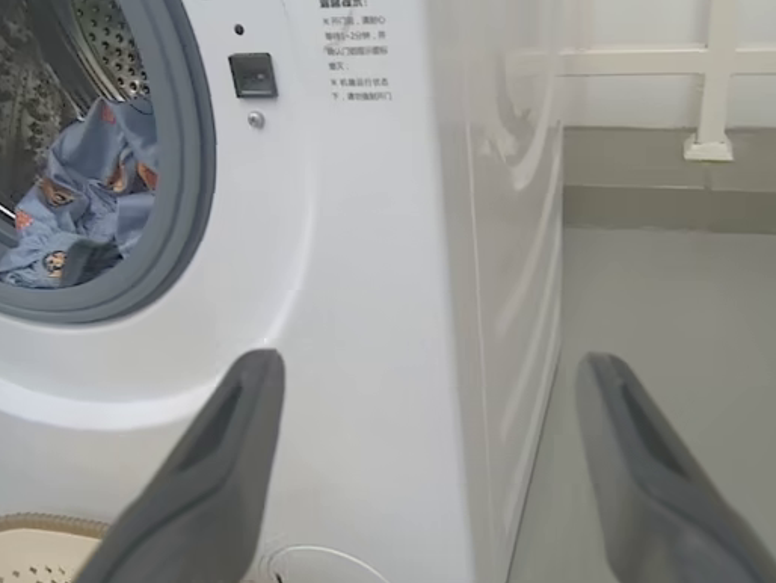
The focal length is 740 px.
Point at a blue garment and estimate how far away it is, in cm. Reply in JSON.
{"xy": [83, 210], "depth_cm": 58.2}
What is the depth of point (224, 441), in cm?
9.0
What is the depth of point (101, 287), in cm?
49.7
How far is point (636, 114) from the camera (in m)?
1.33
